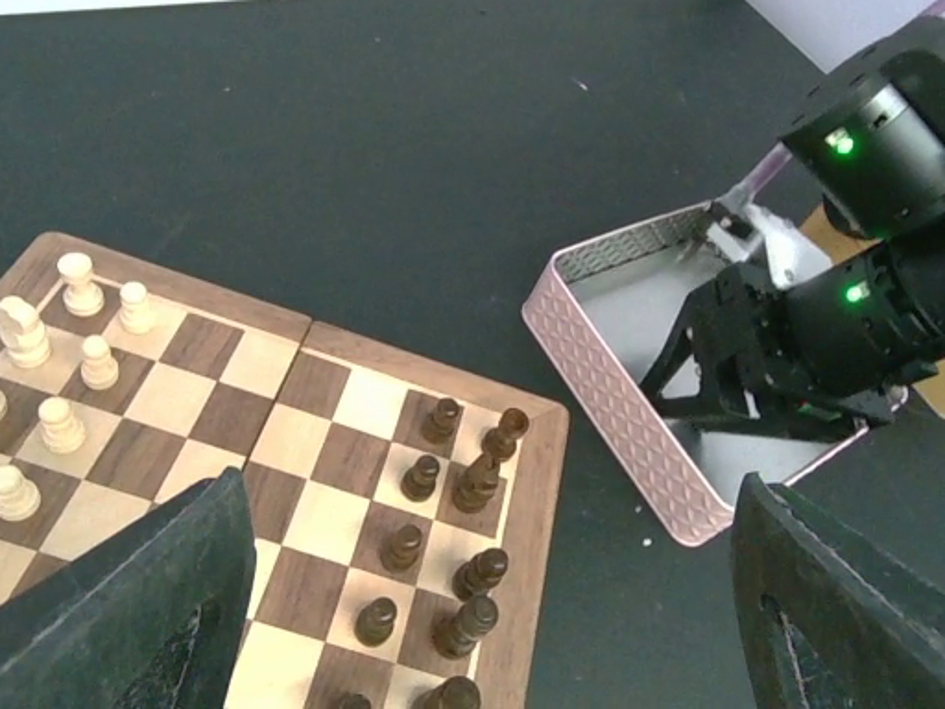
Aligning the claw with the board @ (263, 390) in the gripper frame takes 0.11 meters to the left and 0.13 meters down.
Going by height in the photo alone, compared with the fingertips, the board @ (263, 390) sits higher.
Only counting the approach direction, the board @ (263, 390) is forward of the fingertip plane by 0.21 meters.
